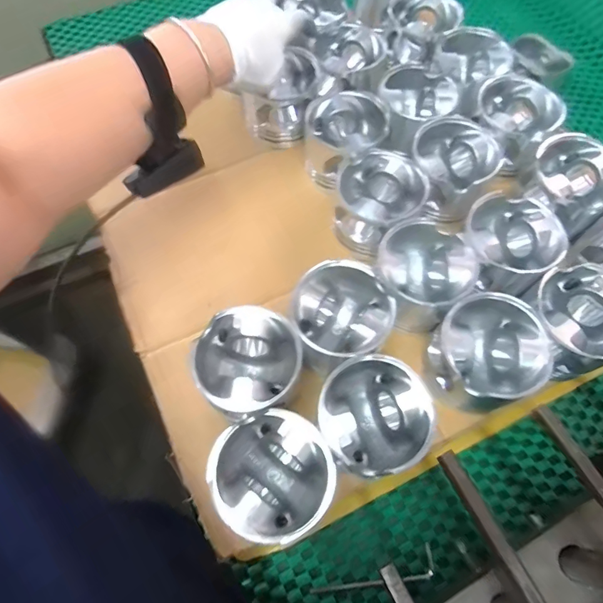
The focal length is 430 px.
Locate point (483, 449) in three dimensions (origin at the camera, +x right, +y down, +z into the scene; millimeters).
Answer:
(198, 161, 468)

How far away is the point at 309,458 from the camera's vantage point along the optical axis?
33.1 centimetres

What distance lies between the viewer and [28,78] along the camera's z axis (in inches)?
11.41

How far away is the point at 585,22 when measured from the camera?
2.471ft

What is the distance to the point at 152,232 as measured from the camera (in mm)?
484

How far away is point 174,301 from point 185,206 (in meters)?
0.12

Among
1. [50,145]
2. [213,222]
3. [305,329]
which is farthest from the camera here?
[213,222]

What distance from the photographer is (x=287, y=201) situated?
0.49 metres

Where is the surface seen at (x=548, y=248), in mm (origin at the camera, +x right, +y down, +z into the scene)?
(233, -50, 405)

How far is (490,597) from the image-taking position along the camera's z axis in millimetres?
294

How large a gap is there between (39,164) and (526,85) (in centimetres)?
49.9

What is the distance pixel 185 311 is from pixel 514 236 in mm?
342

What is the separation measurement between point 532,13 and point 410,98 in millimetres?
497

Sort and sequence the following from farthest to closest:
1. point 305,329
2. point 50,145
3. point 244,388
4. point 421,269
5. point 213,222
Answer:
point 213,222 → point 421,269 → point 305,329 → point 244,388 → point 50,145

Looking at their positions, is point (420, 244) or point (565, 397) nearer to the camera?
point (420, 244)

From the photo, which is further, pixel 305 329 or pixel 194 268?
pixel 194 268

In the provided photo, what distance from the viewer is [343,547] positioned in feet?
1.43

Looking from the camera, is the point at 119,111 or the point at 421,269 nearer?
the point at 119,111

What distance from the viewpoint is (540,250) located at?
410 mm

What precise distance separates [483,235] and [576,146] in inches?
6.44

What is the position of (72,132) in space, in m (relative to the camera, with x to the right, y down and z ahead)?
(-0.159, -0.117, 0.297)

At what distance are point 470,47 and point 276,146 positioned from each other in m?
0.28

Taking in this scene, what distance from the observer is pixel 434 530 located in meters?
0.44
